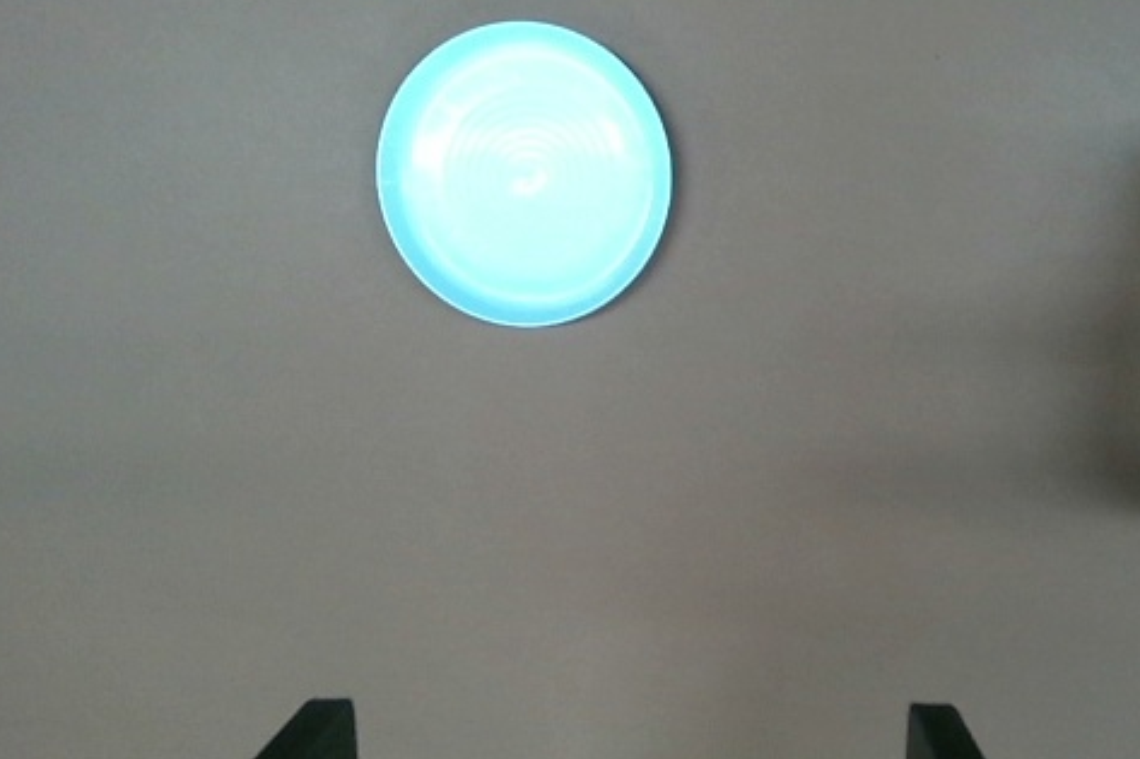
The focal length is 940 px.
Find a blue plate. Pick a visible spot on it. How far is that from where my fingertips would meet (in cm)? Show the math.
Where the fingertips would meet: at (630, 756), depth ≈ 16.4 cm
Blue plate: at (524, 157), depth ≈ 58.3 cm
Forward = object depth − fingertip depth = 58.3 − 16.4 = 41.9 cm
Right of the fingertips ≈ -9.3 cm
Down from the fingertips ≈ -21.6 cm
Total distance = √(forward² + right² + down²) = √(41.9² + (-9.3)² + (-21.6)²) = 48.0 cm
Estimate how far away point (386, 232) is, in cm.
60.3
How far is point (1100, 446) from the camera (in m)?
0.610
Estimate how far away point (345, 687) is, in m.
0.673
